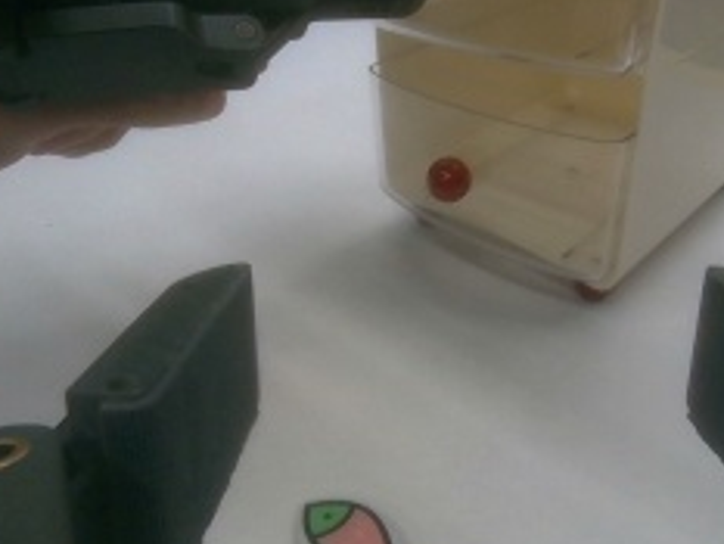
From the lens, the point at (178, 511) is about 0.07 metres away.
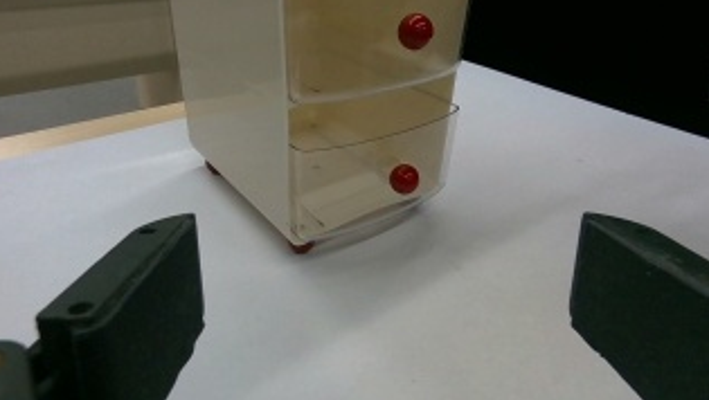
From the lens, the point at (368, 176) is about 0.28 metres away.
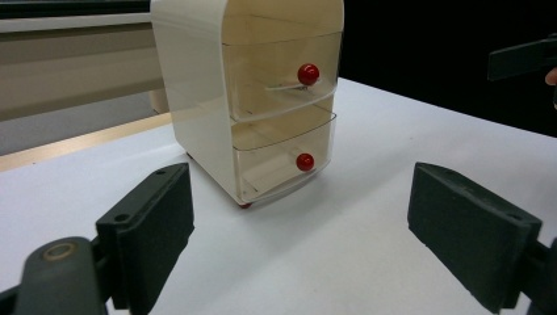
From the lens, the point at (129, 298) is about 0.06 metres away.
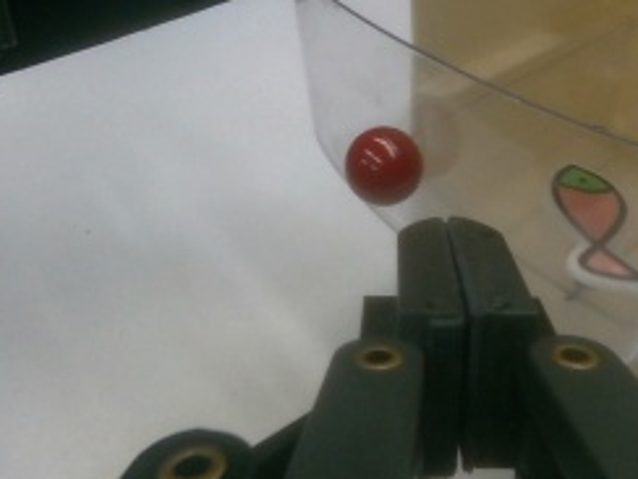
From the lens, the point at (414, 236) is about 0.10 metres away.
